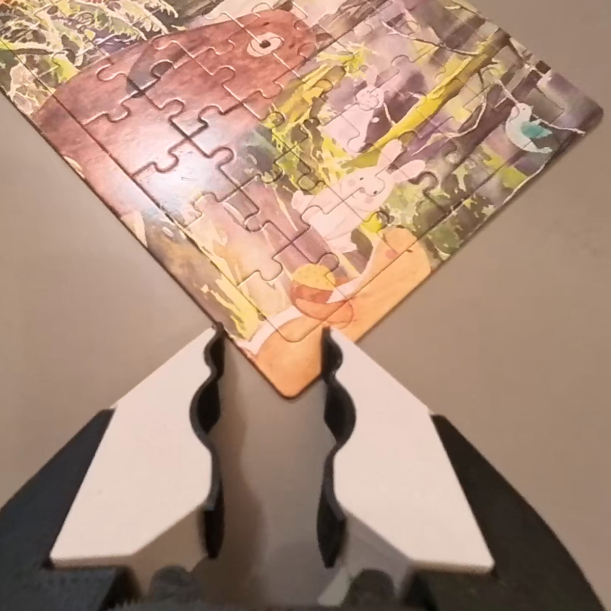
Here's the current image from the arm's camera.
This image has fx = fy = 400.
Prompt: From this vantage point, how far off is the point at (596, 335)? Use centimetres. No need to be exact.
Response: 18

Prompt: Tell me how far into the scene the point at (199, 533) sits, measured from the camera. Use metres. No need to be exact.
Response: 0.06

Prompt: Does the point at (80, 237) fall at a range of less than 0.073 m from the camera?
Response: no

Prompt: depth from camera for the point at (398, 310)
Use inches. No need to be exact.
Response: 7

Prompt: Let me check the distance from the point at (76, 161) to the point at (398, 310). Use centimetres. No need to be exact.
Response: 15

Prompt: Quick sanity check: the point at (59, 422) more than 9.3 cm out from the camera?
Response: yes

